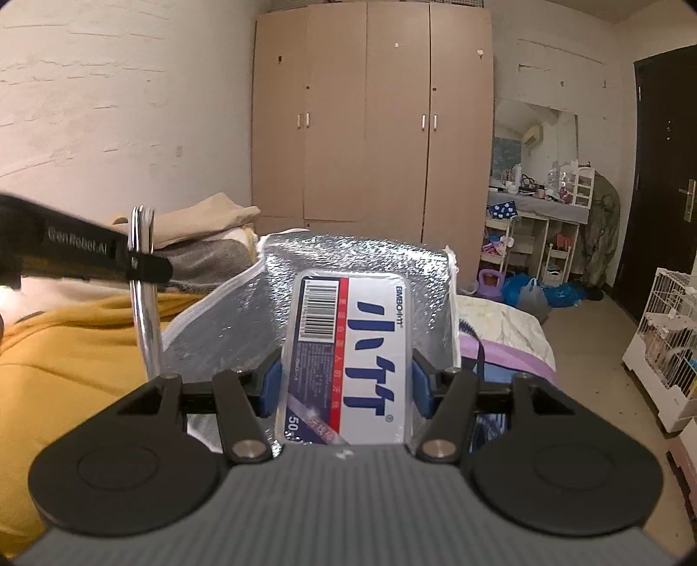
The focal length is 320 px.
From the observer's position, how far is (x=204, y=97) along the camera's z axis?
4.880ft

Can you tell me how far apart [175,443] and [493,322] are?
84.0 cm

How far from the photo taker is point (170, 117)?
1.29 metres

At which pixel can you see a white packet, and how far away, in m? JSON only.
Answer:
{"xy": [349, 348], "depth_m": 0.122}

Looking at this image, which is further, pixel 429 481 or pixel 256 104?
pixel 256 104

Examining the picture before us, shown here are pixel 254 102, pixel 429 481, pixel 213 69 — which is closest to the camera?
pixel 429 481

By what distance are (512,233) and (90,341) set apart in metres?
2.30

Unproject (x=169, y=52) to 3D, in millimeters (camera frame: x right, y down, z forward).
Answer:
(-854, -1099, 1134)

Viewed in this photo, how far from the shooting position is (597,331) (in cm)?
168.8

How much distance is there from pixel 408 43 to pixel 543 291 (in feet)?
6.04

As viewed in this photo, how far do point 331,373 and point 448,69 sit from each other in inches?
81.90

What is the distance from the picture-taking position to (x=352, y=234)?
2153 mm

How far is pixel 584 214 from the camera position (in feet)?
6.24

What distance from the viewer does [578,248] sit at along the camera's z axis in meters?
2.15

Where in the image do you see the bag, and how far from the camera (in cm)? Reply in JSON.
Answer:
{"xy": [349, 257], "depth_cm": 40.7}

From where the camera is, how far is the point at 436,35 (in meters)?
1.53

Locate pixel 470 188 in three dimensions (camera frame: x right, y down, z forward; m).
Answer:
(0.792, -0.552, 1.870)

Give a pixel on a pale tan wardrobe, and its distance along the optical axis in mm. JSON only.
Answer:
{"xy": [370, 113], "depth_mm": 1825}

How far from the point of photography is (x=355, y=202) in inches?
81.23

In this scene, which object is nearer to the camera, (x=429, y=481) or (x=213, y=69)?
(x=429, y=481)
